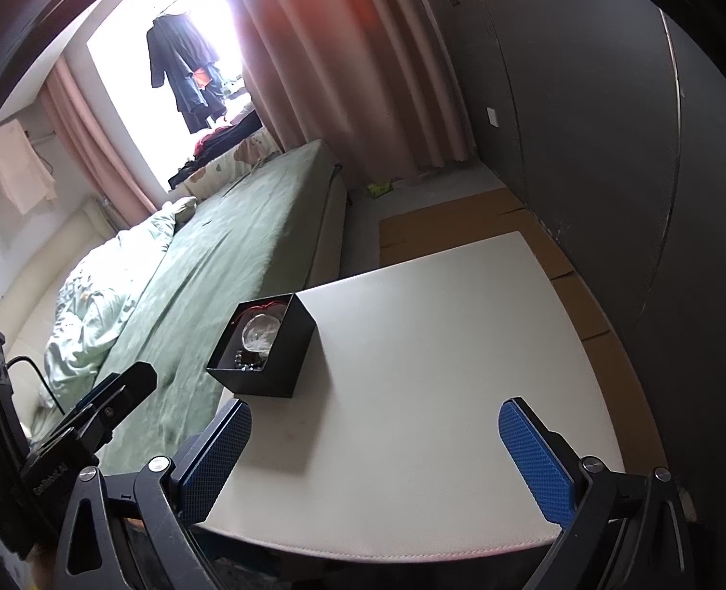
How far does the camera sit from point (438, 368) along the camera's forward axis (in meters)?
0.291

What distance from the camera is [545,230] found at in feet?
3.266

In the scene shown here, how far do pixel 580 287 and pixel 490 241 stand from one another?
2.078 feet

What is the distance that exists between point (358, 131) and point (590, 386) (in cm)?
165.5

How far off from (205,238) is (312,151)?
0.678 metres

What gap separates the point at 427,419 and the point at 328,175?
133.0cm

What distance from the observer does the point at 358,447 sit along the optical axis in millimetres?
260

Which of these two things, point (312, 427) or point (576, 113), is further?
point (576, 113)

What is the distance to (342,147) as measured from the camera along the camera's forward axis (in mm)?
1593

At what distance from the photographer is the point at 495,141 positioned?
121.1 centimetres

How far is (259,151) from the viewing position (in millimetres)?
1654

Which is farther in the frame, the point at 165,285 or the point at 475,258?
the point at 165,285

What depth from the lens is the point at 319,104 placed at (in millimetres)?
1408

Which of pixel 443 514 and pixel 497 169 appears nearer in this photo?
pixel 443 514

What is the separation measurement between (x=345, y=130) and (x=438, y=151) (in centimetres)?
54.2

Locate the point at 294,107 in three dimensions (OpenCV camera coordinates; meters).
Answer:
(-0.394, -1.066, 1.410)

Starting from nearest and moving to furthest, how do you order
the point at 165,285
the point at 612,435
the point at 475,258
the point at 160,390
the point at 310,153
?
the point at 612,435 < the point at 475,258 < the point at 160,390 < the point at 165,285 < the point at 310,153

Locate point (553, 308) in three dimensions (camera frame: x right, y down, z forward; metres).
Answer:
(0.205, 0.012, 0.274)

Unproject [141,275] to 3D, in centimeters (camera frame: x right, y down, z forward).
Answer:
(-102.9, -11.1, 109.8)

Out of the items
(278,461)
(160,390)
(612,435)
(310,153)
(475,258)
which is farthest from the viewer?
(310,153)

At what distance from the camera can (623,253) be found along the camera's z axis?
50.7 centimetres

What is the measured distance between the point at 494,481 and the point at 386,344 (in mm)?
195

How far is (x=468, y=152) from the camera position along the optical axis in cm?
157.0
